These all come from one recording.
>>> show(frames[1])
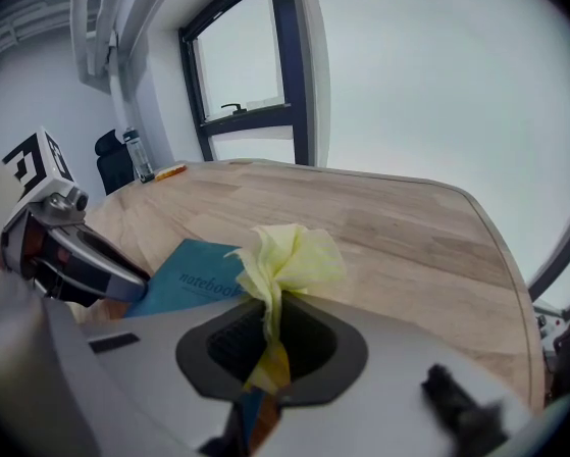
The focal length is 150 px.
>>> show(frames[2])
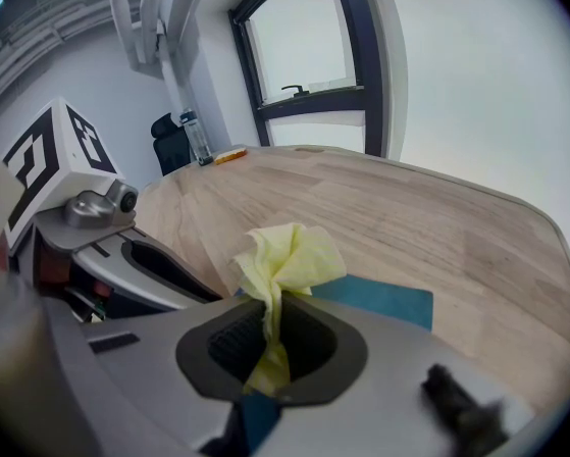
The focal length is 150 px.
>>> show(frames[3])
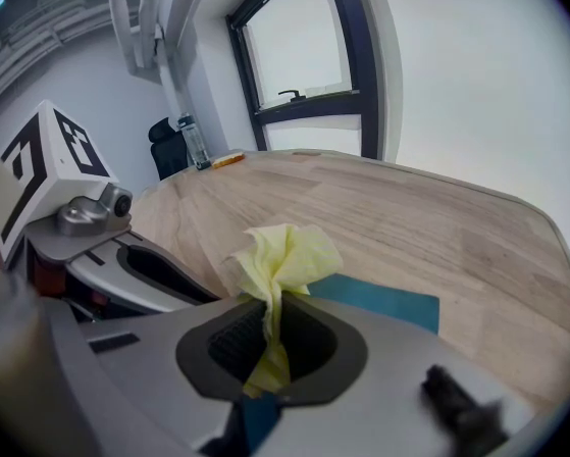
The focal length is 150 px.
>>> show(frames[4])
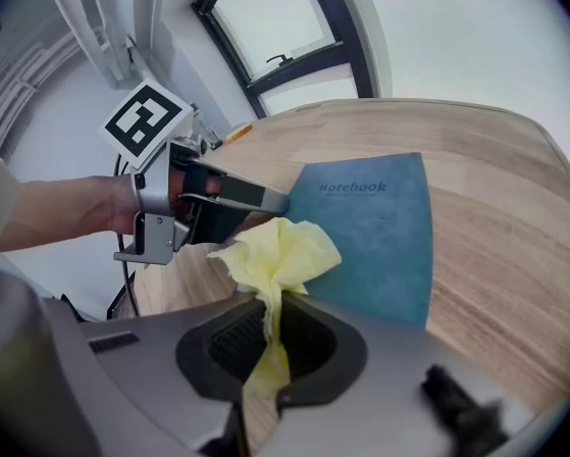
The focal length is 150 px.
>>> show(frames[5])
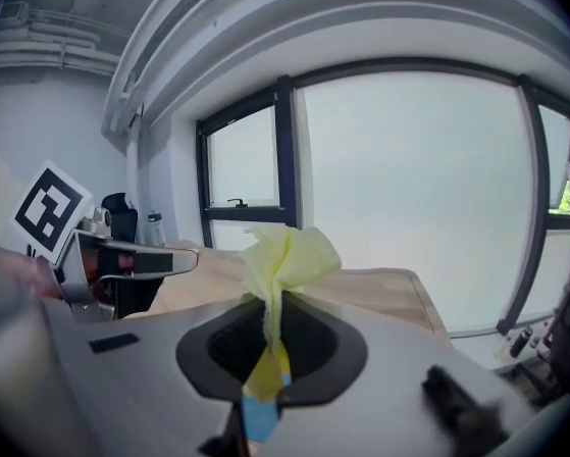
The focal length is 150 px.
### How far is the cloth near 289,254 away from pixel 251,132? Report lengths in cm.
It's about 116.8 centimeters.

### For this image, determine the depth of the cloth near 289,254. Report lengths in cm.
Approximately 11.4 centimeters.

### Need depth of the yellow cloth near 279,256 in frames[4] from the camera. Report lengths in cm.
The yellow cloth near 279,256 in frames[4] sits about 10.9 centimeters away.

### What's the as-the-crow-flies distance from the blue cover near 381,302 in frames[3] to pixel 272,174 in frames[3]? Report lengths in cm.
My estimate is 33.8 centimeters.

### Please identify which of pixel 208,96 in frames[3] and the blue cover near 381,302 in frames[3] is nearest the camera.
The blue cover near 381,302 in frames[3] is in front.

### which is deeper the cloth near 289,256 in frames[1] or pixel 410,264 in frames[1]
Looks like pixel 410,264 in frames[1].

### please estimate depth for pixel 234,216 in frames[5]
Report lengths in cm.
It's 118.6 centimeters away.

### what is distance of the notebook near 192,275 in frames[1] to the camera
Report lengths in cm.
It's roughly 13.6 centimeters from the lens.

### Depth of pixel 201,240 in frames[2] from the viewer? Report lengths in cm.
Pixel 201,240 in frames[2] sits about 20.7 centimeters away.

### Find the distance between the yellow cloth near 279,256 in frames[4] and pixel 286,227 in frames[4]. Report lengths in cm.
My estimate is 2.5 centimeters.

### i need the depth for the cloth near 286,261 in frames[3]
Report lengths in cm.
I'd estimate 10.8 centimeters.

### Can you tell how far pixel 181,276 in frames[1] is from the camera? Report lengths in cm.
I'd estimate 13.6 centimeters.

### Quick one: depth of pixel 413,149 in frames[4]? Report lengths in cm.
It's about 15.7 centimeters away.

